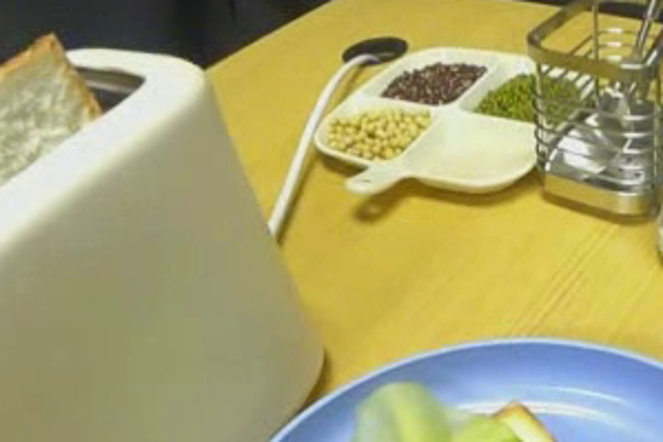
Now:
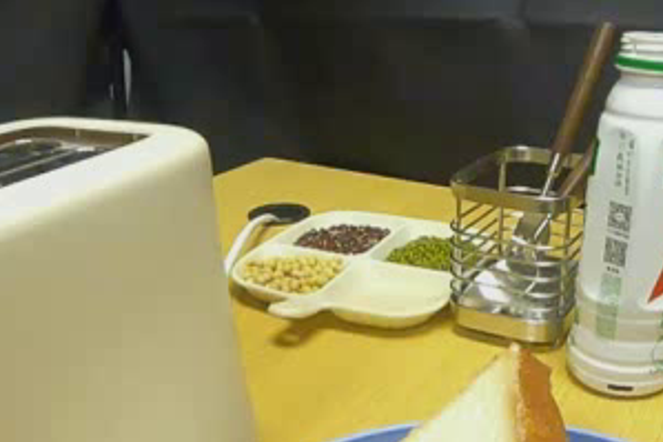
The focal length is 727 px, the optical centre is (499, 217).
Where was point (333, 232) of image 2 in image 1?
[426, 74]
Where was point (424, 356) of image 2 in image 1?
[509, 229]
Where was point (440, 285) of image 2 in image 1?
[529, 142]
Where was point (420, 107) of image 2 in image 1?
out of view
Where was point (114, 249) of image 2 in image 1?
[97, 235]
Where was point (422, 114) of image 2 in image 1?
out of view
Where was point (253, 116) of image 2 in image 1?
out of view
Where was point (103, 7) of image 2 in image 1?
out of view
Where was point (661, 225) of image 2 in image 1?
out of view
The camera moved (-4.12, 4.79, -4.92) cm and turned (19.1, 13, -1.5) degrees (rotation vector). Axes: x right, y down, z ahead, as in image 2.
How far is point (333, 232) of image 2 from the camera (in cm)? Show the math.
In image 1: (426, 74)
Lens distortion: too large to triangulate
Depth by eye ≈ 57.4 cm
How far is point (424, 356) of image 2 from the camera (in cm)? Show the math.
In image 1: (509, 229)
Lens distortion: too large to triangulate
Depth by eye ≈ 41.9 cm
